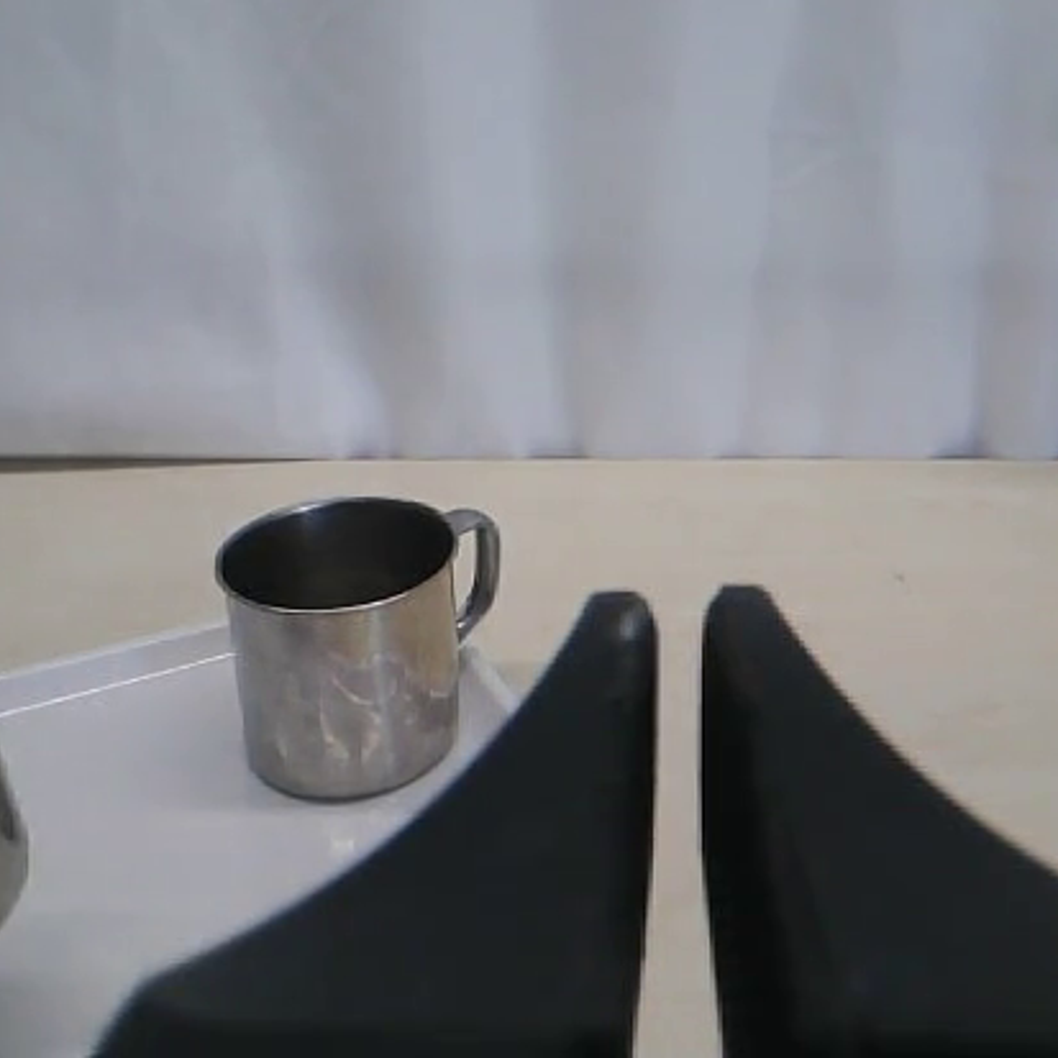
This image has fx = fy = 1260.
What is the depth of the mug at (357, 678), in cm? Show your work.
Physical size: about 10.7 cm
Edges: (357, 498), (357, 795)
Size in pixels = 795 - 498 = 297 px
Depth = focal length * physical size / size in pixels = 1260 * 10.7 / 297 = 45.4 cm
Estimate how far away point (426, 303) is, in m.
0.688
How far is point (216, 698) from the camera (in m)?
0.498
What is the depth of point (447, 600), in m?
0.454
